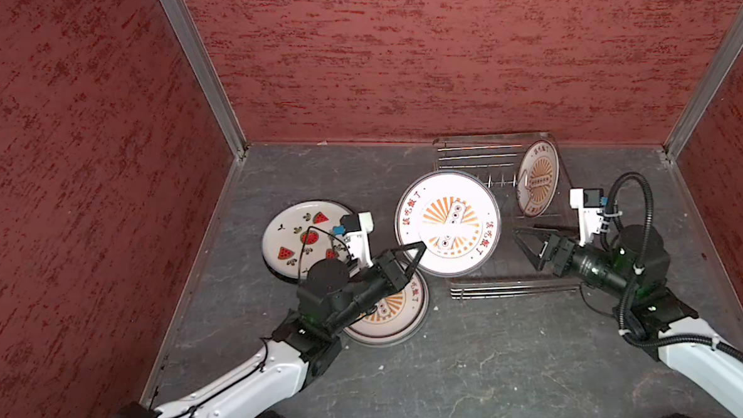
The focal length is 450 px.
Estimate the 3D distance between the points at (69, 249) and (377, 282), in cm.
47.2
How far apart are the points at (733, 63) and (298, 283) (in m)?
1.09
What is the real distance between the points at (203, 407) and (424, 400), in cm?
44.5
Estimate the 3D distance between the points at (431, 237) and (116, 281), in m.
0.56
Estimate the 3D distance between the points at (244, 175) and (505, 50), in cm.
73.1
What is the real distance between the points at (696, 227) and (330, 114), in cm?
97.8
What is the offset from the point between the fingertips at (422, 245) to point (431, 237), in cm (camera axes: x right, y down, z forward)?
1.6, -1.4, 0.1
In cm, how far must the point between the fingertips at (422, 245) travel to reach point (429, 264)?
3.5
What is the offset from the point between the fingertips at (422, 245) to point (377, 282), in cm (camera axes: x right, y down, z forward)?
-6.7, 4.8, -7.9
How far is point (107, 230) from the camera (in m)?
0.77
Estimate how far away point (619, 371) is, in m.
0.87
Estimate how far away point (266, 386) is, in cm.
54.0
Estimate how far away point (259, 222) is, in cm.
108.0
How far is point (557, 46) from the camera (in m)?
1.04
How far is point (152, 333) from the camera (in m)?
0.90
